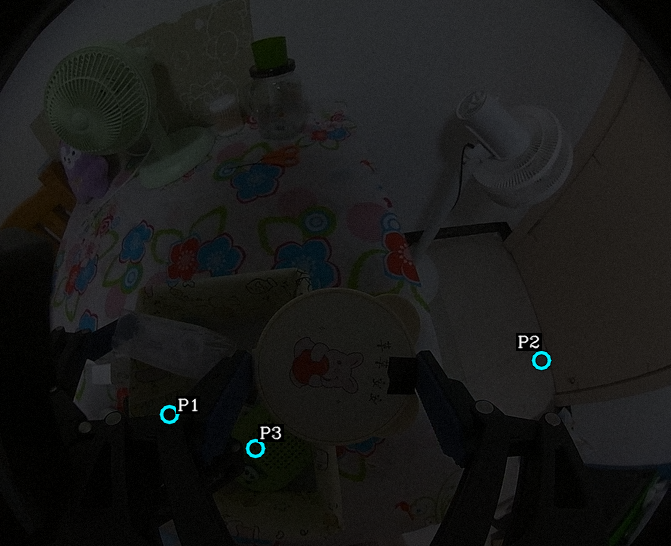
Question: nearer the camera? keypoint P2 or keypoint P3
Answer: Keypoint P3

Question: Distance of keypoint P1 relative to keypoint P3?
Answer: Approximately 156 millimeters

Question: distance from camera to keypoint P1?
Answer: Approximately 64 millimeters

